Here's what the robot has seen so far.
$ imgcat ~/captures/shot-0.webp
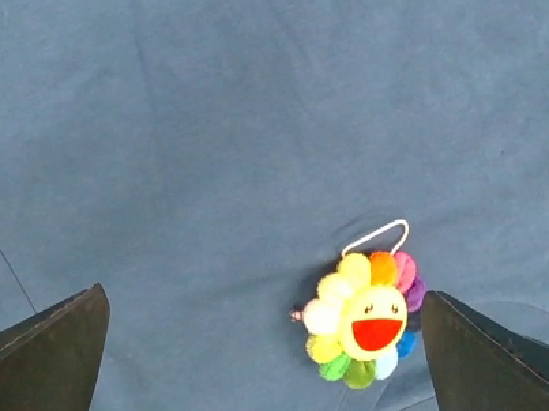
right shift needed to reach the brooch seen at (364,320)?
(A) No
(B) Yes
(B) Yes
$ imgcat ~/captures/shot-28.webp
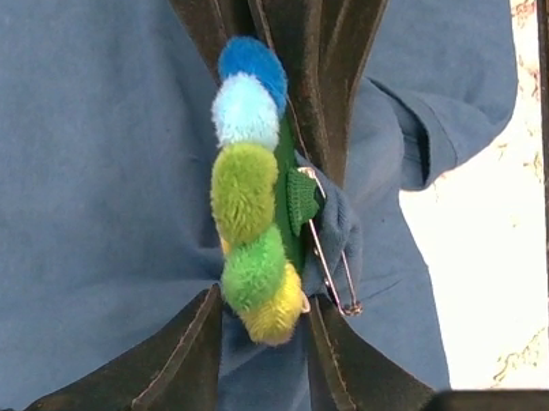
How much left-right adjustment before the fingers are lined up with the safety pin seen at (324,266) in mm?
Right by 16 mm.
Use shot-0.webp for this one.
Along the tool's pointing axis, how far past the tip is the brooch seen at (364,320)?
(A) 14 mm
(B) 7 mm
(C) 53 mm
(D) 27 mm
(C) 53 mm
